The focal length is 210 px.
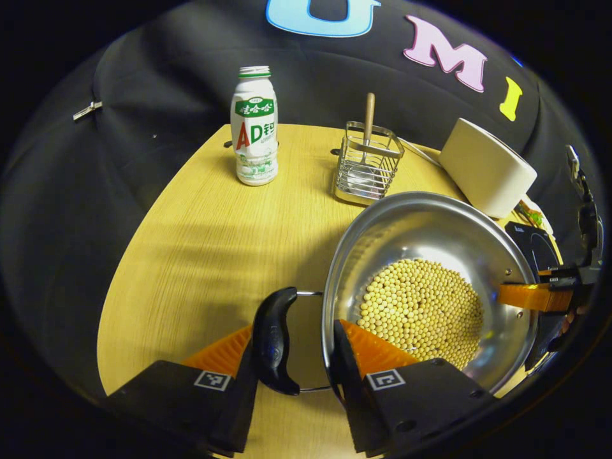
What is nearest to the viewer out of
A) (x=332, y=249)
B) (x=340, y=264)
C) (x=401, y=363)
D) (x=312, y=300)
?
(x=401, y=363)

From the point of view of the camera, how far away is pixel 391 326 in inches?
6.46

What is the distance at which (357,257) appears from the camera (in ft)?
0.582

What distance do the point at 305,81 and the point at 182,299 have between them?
1.986 feet

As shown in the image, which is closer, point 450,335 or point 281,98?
point 450,335

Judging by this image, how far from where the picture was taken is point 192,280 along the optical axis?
0.577 ft

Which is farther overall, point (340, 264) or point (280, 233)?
point (280, 233)

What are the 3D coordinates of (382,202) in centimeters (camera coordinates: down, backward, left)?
(-2.7, -16.9, -6.7)

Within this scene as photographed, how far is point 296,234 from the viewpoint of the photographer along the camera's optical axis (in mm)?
232

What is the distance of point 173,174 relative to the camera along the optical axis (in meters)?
0.561

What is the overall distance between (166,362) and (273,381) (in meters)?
0.058

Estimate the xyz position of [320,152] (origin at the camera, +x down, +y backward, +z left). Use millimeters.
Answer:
(-175, -379, -31)

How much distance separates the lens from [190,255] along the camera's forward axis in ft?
0.636

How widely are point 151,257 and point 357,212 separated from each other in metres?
0.269

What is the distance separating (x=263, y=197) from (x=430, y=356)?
11.75 inches

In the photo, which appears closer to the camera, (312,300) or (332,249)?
(312,300)

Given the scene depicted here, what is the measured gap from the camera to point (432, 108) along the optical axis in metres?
0.470

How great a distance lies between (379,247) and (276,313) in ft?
0.427

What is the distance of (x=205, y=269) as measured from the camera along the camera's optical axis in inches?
7.33

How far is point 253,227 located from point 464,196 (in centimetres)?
44.0

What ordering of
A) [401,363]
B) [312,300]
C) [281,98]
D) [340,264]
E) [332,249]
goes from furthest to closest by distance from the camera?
[281,98]
[332,249]
[312,300]
[340,264]
[401,363]

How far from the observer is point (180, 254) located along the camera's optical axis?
0.193 metres

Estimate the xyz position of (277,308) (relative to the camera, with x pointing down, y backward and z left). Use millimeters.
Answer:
(54, -114, 17)
